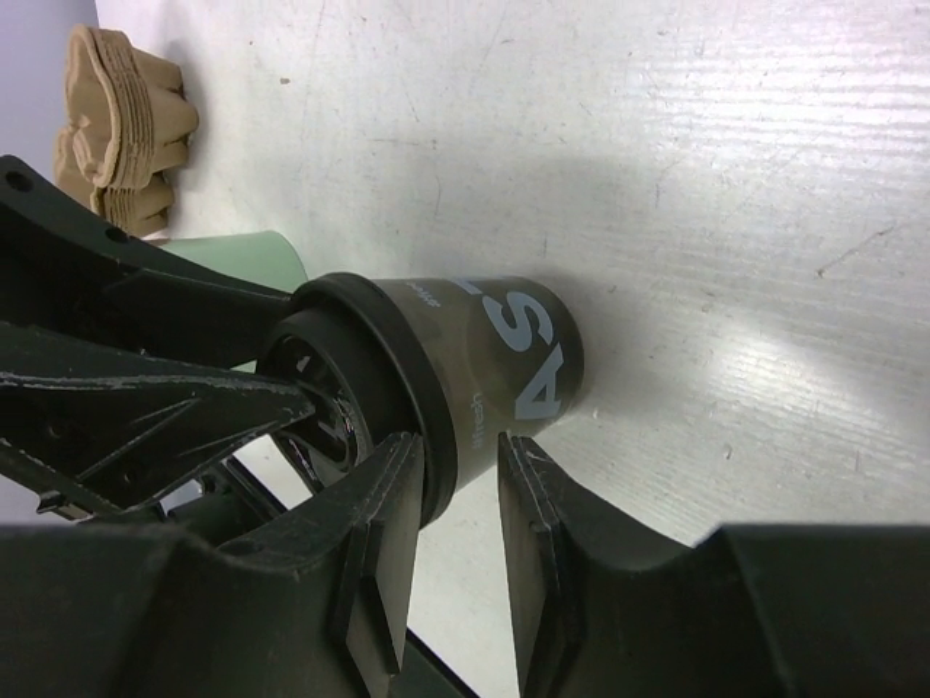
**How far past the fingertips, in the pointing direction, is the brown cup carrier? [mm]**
316

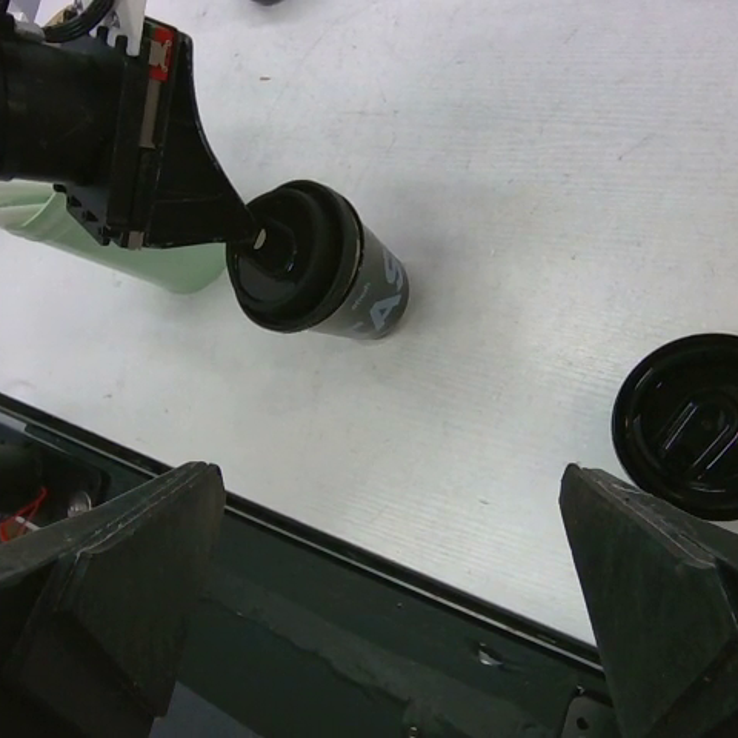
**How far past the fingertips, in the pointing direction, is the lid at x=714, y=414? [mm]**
96

